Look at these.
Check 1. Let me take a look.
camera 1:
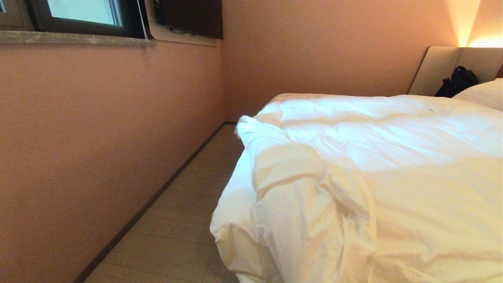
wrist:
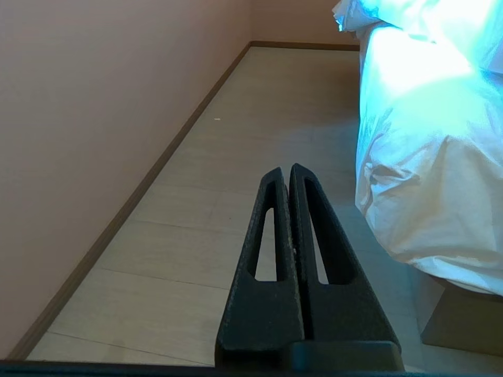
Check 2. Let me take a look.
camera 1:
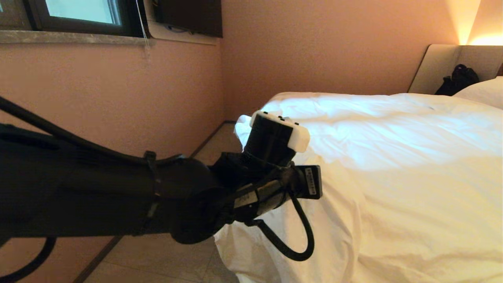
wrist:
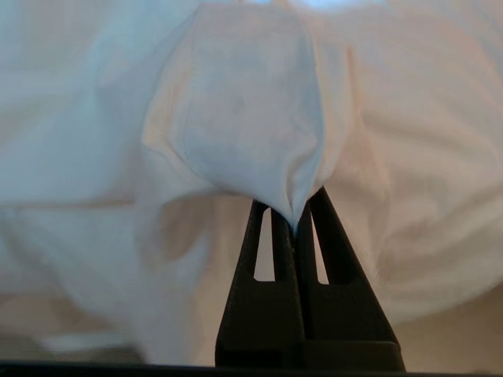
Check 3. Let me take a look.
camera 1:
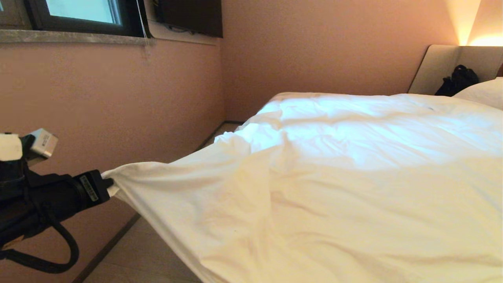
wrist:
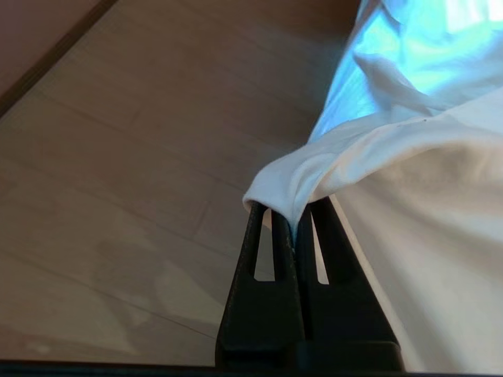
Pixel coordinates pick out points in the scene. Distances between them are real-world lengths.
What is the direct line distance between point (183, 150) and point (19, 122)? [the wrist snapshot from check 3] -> about 438 millimeters
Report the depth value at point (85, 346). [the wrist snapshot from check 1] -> about 846 millimeters
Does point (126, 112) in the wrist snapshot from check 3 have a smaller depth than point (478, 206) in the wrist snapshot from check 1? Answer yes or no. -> no
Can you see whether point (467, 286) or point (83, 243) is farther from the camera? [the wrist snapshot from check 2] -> point (467, 286)
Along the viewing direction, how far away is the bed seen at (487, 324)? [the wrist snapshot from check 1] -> about 697 millimeters
